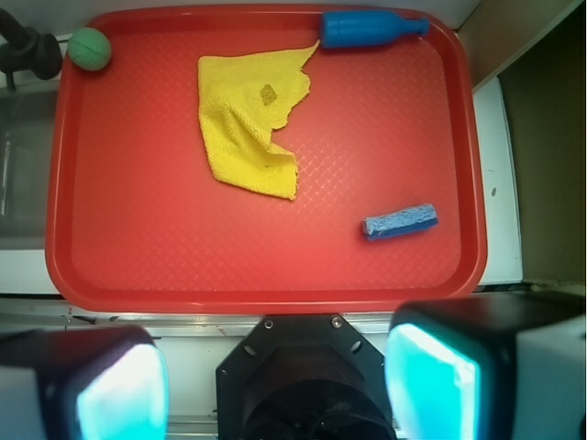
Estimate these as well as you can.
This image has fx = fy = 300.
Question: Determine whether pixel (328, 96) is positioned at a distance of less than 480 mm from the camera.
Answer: Yes.

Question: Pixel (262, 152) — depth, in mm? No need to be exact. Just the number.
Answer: 312

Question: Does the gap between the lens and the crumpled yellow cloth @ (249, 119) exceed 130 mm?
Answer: Yes.

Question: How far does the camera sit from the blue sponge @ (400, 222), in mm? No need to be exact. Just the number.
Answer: 297

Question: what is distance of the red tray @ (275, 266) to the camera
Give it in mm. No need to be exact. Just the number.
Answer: 310

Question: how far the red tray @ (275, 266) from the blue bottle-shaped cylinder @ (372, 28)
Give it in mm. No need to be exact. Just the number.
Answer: 272

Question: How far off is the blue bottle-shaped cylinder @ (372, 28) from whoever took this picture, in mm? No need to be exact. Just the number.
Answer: 310

